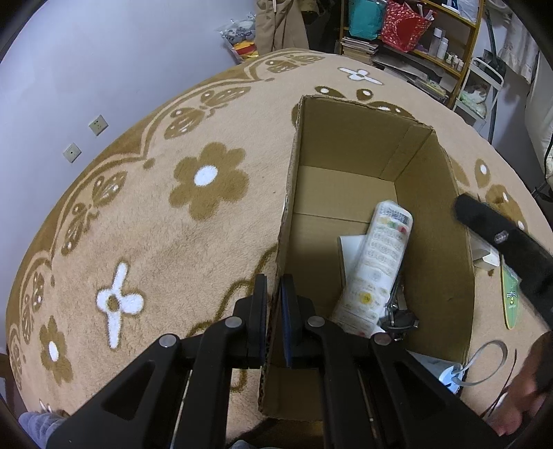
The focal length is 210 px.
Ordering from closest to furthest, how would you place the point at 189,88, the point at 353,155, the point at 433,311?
the point at 433,311
the point at 353,155
the point at 189,88

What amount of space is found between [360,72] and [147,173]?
20.67 inches

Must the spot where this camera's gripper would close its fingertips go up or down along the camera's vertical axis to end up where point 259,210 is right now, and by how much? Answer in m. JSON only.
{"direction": "up", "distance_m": 0.053}

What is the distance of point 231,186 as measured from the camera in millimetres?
263

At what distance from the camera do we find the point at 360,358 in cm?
6.4

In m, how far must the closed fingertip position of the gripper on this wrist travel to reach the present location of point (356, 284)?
0.09

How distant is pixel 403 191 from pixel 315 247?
0.13m

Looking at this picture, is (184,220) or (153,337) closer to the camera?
(153,337)

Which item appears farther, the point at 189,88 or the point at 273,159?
the point at 189,88

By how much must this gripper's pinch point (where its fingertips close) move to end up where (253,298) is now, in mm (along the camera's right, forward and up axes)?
(-9, -34, 0)

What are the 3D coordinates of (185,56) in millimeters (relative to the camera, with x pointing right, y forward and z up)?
(-490, 832, 944)

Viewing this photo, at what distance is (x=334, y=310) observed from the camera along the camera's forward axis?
0.18 m

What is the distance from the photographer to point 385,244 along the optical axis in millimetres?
188

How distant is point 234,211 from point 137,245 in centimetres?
13.9

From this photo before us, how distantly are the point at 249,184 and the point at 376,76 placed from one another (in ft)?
1.48

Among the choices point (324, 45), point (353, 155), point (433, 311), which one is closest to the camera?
point (433, 311)

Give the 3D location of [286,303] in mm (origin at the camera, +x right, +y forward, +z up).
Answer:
(6, 93, -35)

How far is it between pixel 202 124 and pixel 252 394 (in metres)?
0.40

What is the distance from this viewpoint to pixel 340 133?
0.20 metres

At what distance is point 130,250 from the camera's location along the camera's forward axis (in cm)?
23.5

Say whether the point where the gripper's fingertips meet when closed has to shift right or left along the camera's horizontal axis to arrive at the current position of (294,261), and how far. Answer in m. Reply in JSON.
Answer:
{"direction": "right", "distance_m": 0.022}

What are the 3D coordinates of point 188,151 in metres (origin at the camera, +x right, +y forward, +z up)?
(-0.133, 0.300, 0.116)

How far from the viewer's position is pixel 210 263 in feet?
0.73

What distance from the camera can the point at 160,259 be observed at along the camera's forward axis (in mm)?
228

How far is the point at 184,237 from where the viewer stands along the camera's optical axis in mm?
237

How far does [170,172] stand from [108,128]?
0.99 metres

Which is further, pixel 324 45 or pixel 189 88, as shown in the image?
pixel 324 45
